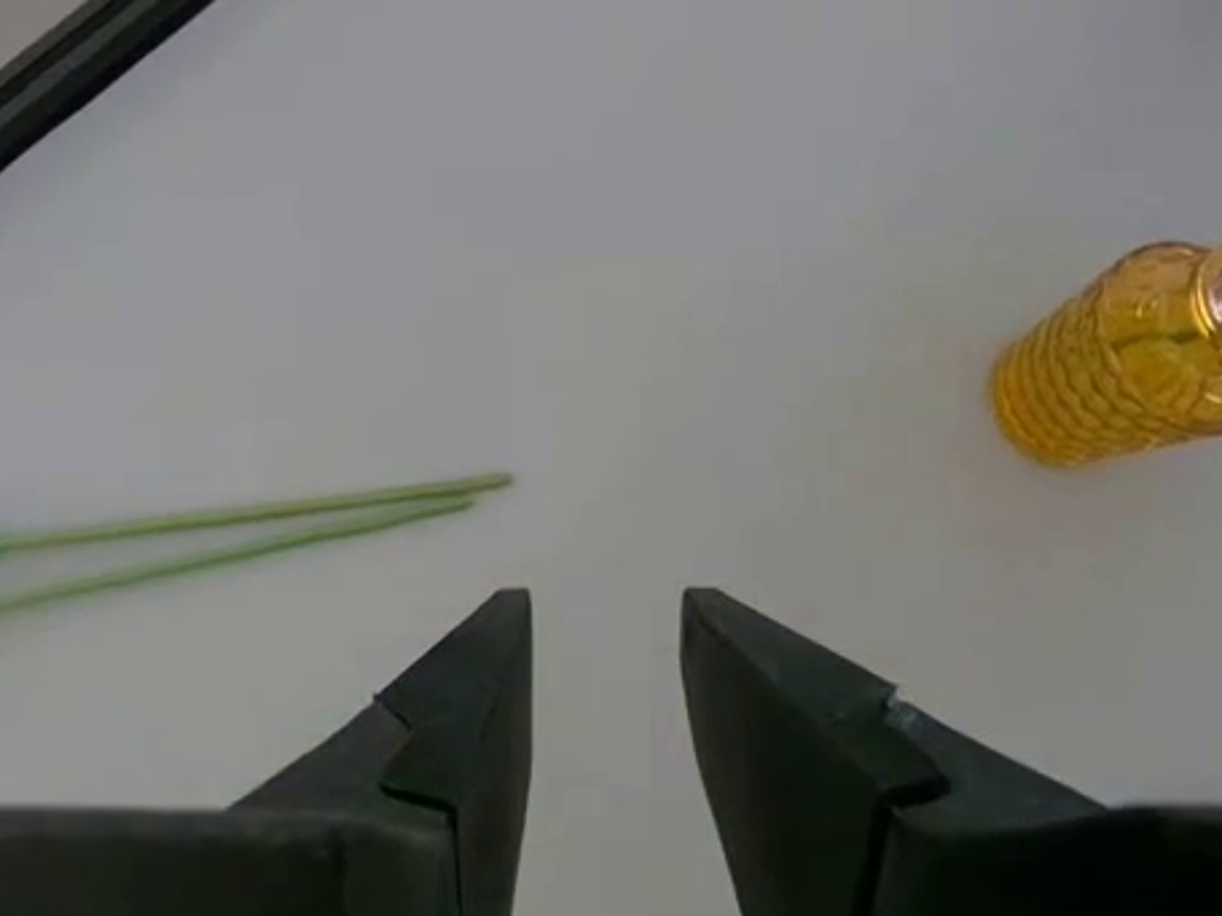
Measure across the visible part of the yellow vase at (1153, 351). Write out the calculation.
Real span ≈ 6.7 cm
Edge pixels: (1134, 254), (1172, 440)
Apparent span = sqrt((1172 - 1134)^2 + (440 - 254)^2) = 190 px
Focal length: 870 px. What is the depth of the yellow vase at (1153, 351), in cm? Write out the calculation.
Depth = focal length * real span / apparent span = 870 * 6.7 / 190 = 30.7 cm
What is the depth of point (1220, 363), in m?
0.284
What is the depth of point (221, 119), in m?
0.359
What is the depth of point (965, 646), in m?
0.346
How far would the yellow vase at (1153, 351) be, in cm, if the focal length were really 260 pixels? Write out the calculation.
Depth = focal length * real span / apparent span = 260 * 6.7 / 190 = 9.2 cm
